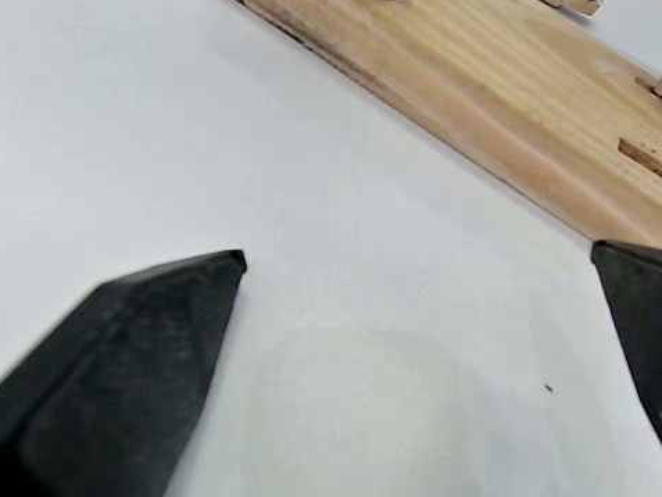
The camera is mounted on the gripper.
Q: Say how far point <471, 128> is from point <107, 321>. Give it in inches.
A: 5.8
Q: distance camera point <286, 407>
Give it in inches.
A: 3.7
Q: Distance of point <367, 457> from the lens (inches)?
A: 3.6
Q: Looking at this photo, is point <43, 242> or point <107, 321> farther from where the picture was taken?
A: point <43, 242>
